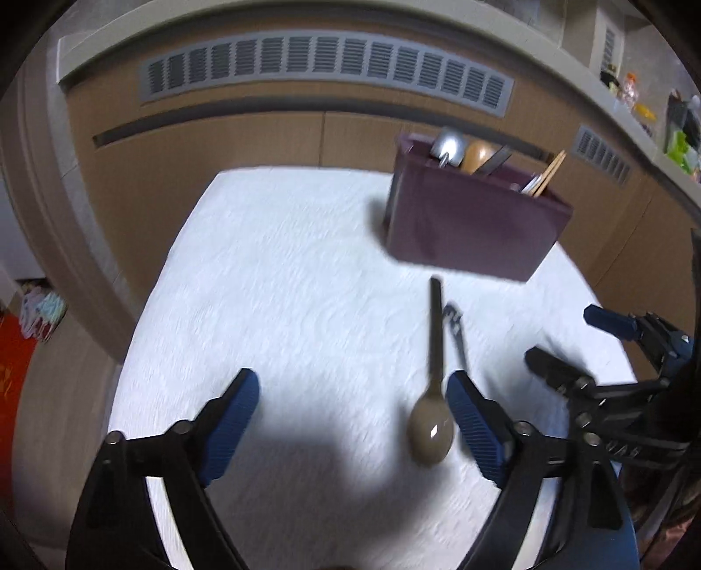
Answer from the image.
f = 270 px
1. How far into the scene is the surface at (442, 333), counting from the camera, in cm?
20.5 centimeters
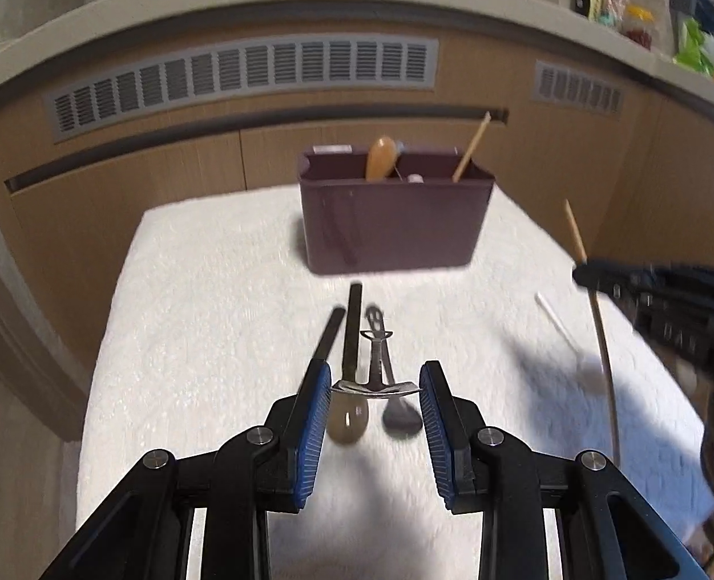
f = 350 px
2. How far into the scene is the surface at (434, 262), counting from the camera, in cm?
35.9 centimeters
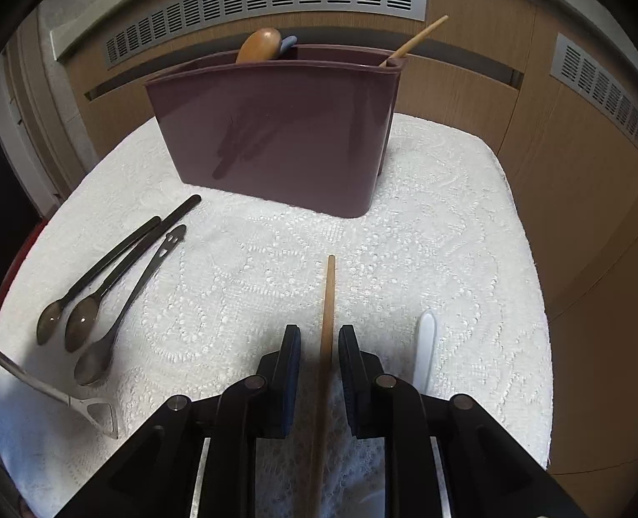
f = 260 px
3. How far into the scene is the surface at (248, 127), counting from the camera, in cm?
13.9 centimeters
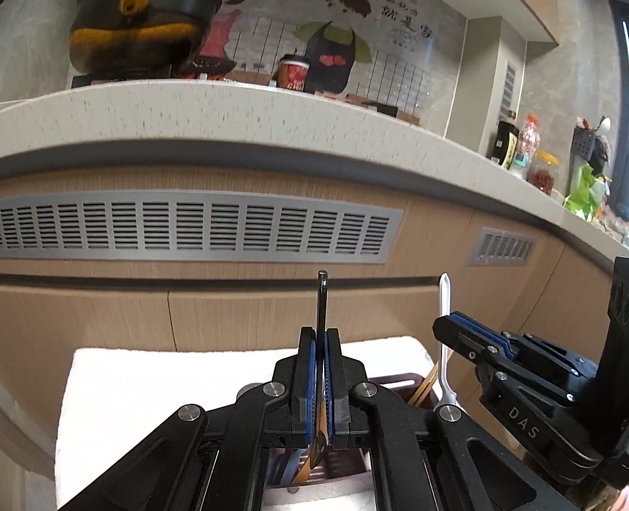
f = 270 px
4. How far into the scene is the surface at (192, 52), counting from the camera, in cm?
36.9 centimeters
